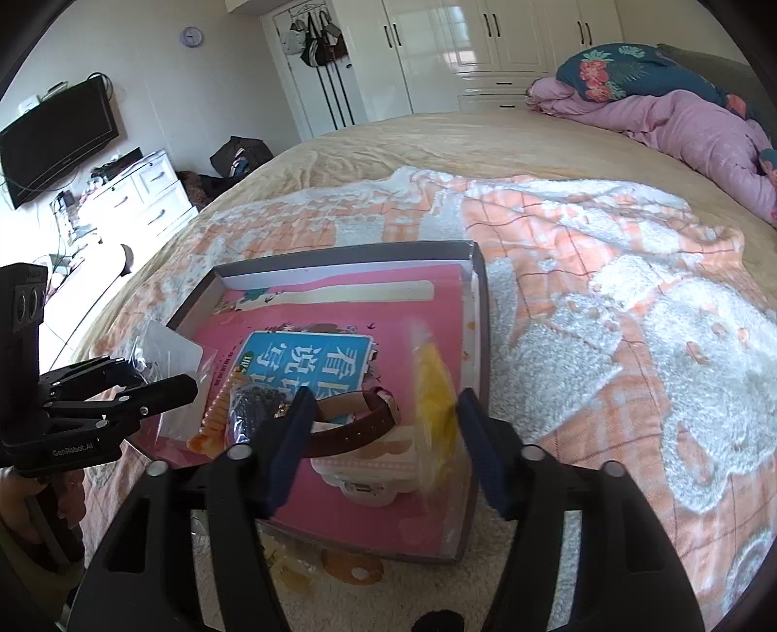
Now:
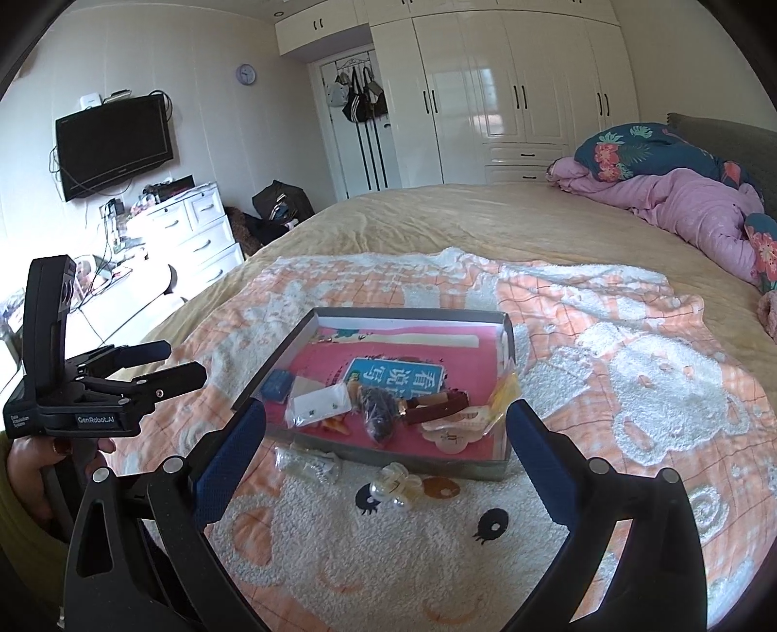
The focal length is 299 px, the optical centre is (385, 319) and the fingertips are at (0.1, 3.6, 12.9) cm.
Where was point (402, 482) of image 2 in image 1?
[280, 560]
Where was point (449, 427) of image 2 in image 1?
[360, 476]
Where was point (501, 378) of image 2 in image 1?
[468, 355]
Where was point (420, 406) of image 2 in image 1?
[316, 425]
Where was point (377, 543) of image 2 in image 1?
out of view
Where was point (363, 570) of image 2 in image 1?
out of view
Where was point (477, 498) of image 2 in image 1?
[412, 592]
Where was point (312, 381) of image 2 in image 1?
[202, 372]
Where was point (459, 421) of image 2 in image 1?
[377, 458]
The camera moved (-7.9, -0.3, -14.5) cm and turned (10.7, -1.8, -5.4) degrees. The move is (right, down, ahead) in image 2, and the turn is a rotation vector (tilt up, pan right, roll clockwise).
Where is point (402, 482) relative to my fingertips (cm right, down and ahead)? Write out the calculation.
Match in image 1: (280, 560)
Lens distortion: too large to triangulate
Depth ~ 22.7 cm
Right of the camera ~ 1.5 cm
Down from the camera ~ 13.8 cm
Offset = (right, down, depth) - fingertips = (1.5, 13.8, 22.7) - (0.1, 3.6, 12.9) = (1.4, 10.2, 9.8) cm
If I closed now, would that point be between the fingertips? no
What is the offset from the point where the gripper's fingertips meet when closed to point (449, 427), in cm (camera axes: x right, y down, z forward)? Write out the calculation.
Match in image 1: (360, 476)
Lens distortion: large, but it has little effect on this depth
Corrected for the turn = (360, 476) rotated by (-10.7, 1.8, 5.4) degrees = (348, 552)
Parallax in y = 552 - 427 = 125 px
Pixels from centre = 552 - 319 = 233 px
Depth = (focal length * move down - pixels from centre * move ahead) / parallax = (299 * (-0.3) - 233 * (-14.5)) / 125 = (-89.7 - (-3378.5)) / 125 = 3288.8 / 125 = 26.3 cm
Right of the camera ~ 6.0 cm
Down from the camera ~ 10.1 cm
Offset = (right, down, depth) - fingertips = (6.0, 10.1, 26.3) - (0.1, 3.6, 12.9) = (5.9, 6.5, 13.4) cm
If I closed now, would that point be between the fingertips? no
